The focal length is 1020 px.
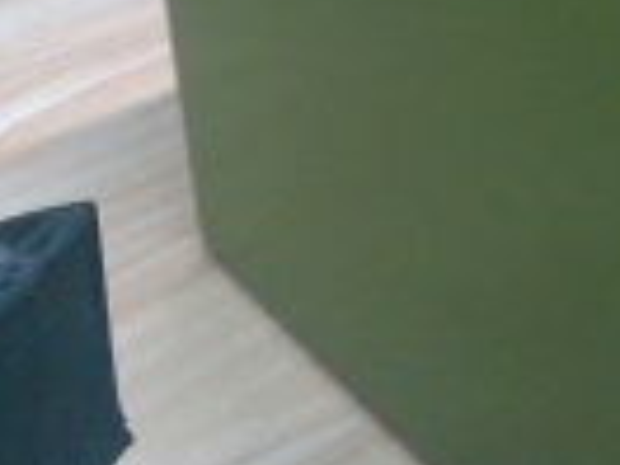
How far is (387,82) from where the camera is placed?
0.509ft

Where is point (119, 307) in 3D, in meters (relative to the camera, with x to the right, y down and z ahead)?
(-0.042, 0.017, 0.241)

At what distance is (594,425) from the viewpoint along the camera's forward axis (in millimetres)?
148

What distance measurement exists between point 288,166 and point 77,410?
10.7cm

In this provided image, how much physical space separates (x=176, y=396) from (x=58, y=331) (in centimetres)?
13.4

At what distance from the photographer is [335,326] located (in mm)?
207

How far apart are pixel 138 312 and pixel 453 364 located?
90 mm

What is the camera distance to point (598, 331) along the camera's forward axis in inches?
5.41

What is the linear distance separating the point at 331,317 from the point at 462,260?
0.054m

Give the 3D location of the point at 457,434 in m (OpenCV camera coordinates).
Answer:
(0.027, 0.037, 0.185)

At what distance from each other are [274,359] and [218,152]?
0.152 ft

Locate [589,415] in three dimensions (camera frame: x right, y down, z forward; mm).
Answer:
(42, 27, 148)

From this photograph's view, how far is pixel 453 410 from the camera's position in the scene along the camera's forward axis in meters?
0.182

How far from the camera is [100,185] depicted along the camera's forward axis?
273 millimetres

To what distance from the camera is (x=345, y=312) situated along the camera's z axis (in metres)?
0.201

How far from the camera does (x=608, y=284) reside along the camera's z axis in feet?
0.433

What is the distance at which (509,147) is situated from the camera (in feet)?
0.451
